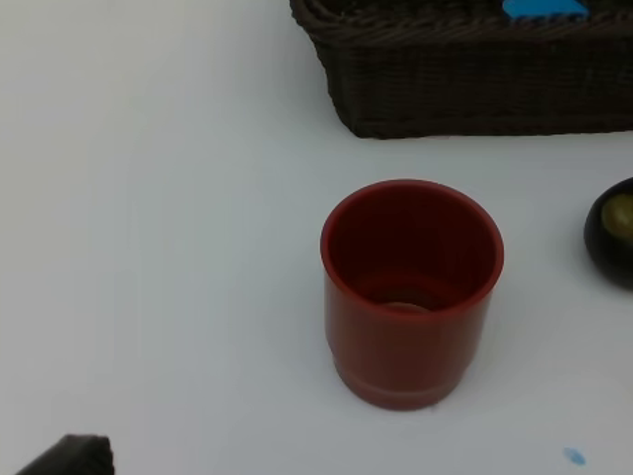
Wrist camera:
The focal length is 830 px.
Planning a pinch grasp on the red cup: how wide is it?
Best guess: 0.072 m.

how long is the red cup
Maybe 0.110 m.

